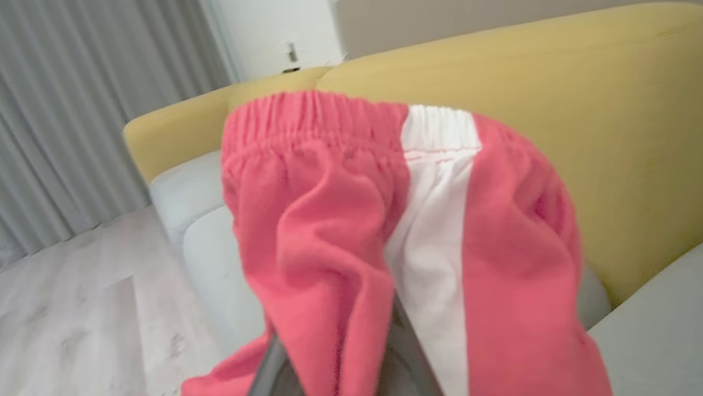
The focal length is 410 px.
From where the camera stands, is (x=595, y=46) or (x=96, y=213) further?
(x=96, y=213)

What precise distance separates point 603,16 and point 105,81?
3.181m

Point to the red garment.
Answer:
(343, 253)

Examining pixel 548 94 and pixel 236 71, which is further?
pixel 236 71

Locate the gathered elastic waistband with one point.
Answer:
(310, 107)

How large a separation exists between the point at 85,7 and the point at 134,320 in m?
2.402

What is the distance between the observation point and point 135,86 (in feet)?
9.988

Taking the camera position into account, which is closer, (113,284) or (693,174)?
(693,174)

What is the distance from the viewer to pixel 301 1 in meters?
1.844

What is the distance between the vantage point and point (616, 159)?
0.622 m

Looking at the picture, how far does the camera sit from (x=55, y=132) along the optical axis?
282.7 centimetres

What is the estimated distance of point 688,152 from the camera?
0.617 metres

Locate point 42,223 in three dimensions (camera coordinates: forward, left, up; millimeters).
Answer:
(2851, 2237, -183)

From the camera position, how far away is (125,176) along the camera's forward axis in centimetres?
309.3

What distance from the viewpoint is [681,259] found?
0.584 m

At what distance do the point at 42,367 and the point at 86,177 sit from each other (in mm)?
1905

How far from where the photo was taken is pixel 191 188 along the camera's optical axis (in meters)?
1.723

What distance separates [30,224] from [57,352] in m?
1.809

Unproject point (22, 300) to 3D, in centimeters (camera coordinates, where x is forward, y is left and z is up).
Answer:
(206.1, 176.6, -54.6)
